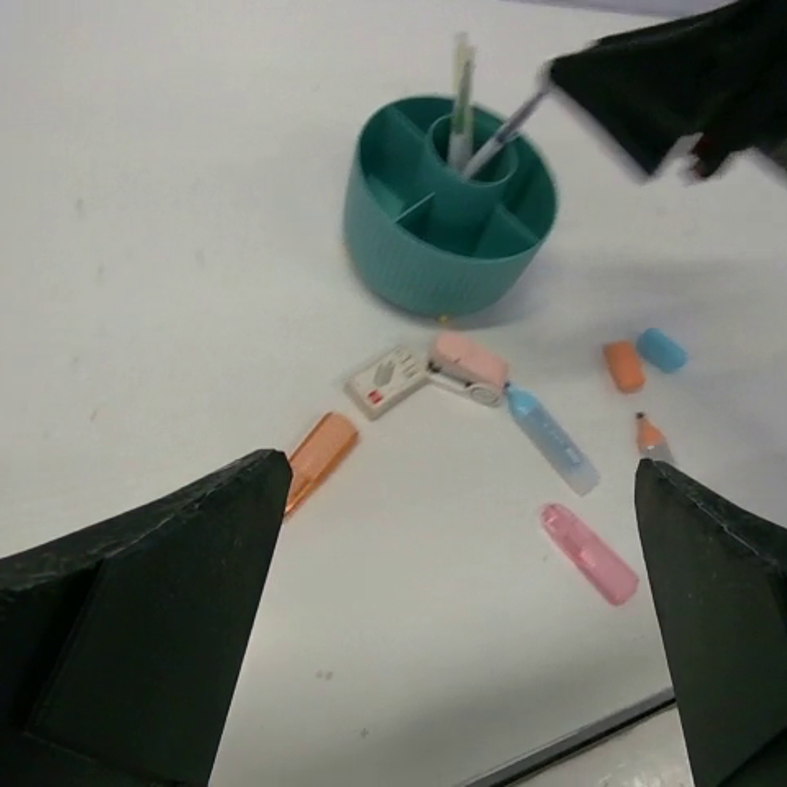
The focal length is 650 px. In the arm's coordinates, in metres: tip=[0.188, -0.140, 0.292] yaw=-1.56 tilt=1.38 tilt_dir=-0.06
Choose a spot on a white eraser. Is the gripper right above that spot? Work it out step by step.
White eraser: at (394, 376)
Spot straight below the gripper: (308, 632)
Gap right in the image ≈ 0.034 m
Gap up in the image ≈ 0.171 m
Image right, in the arm's axes = (cos(yaw), sin(yaw)) = (cos(-1.56), sin(-1.56)) = (0.011, -1.000)
Image up, in the arm's axes = (-sin(yaw), cos(yaw)) = (1.000, 0.011)
Move = gap right * image right + gap up * image up = 0.034 * (0.011, -1.000) + 0.171 * (1.000, 0.011) = (0.171, -0.032) m
Goal = tip + move = (0.188, -0.140) + (0.171, -0.032) = (0.359, -0.172) m
Distance to move = sqrt(0.171^2 + (-0.032)^2) = 0.174 m
Lined up (within 0.02 m)? 0.174 >= 0.02, so no
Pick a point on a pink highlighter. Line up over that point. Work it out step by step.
Pink highlighter: at (605, 569)
Spot straight below the gripper: (308, 632)
Gap right in the image ≈ 0.197 m
Gap up in the image ≈ 0.051 m
Image right, in the arm's axes = (cos(yaw), sin(yaw)) = (cos(-1.56), sin(-1.56)) = (0.011, -1.000)
Image up, in the arm's axes = (-sin(yaw), cos(yaw)) = (1.000, 0.011)
Move = gap right * image right + gap up * image up = 0.197 * (0.011, -1.000) + 0.051 * (1.000, 0.011) = (0.053, -0.196) m
Goal = tip + move = (0.188, -0.140) + (0.053, -0.196) = (0.241, -0.336) m
Distance to move = sqrt(0.053^2 + (-0.196)^2) = 0.203 m
Already lined up (within 0.02 m)? 0.203 >= 0.02, so no
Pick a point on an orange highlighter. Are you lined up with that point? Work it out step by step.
Orange highlighter: at (332, 438)
Spot straight below the gripper: (308, 632)
Gap right in the image ≈ -0.003 m
Gap up in the image ≈ 0.119 m
Image right, in the arm's axes = (cos(yaw), sin(yaw)) = (cos(-1.56), sin(-1.56)) = (0.011, -1.000)
Image up, in the arm's axes = (-sin(yaw), cos(yaw)) = (1.000, 0.011)
Move = gap right * image right + gap up * image up = -0.003 * (0.011, -1.000) + 0.119 * (1.000, 0.011) = (0.119, 0.004) m
Goal = tip + move = (0.188, -0.140) + (0.119, 0.004) = (0.307, -0.136) m
Distance to move = sqrt(0.119^2 + 0.004^2) = 0.119 m
Lined up (within 0.02 m)? 0.119 >= 0.02, so no
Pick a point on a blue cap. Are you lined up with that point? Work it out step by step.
Blue cap: at (656, 348)
Spot straight below the gripper: (308, 632)
Gap right in the image ≈ 0.257 m
Gap up in the image ≈ 0.241 m
Image right, in the arm's axes = (cos(yaw), sin(yaw)) = (cos(-1.56), sin(-1.56)) = (0.011, -1.000)
Image up, in the arm's axes = (-sin(yaw), cos(yaw)) = (1.000, 0.011)
Move = gap right * image right + gap up * image up = 0.257 * (0.011, -1.000) + 0.241 * (1.000, 0.011) = (0.244, -0.254) m
Goal = tip + move = (0.188, -0.140) + (0.244, -0.254) = (0.432, -0.394) m
Distance to move = sqrt(0.244^2 + (-0.254)^2) = 0.352 m
Lined up (within 0.02 m)? 0.352 >= 0.02, so no
